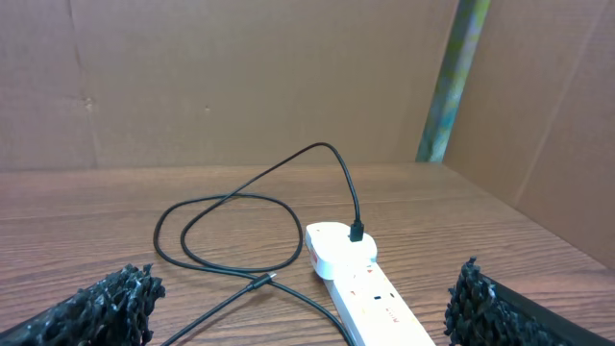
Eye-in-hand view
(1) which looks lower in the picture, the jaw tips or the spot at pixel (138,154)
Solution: the jaw tips
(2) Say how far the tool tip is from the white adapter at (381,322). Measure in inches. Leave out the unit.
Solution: 8.7
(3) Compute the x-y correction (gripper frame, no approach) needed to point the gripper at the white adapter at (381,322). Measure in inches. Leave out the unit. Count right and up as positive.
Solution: 2.7, -6.6
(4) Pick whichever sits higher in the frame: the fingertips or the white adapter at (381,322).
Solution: the fingertips
